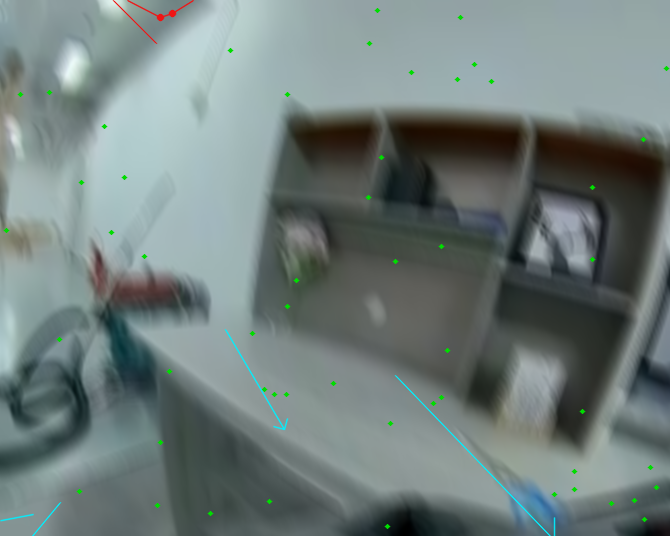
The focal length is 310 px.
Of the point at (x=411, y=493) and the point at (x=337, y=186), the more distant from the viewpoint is the point at (x=337, y=186).
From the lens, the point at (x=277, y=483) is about seventy-four centimetres away.
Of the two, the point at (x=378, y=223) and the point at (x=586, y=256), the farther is the point at (x=378, y=223).
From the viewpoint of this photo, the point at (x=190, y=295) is one hundred forty-five centimetres away.
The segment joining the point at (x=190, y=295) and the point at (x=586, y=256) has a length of one hundred fifty-one centimetres.
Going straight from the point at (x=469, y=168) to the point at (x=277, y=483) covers ninety-six centimetres.
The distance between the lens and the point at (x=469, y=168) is sixty-eight centimetres.
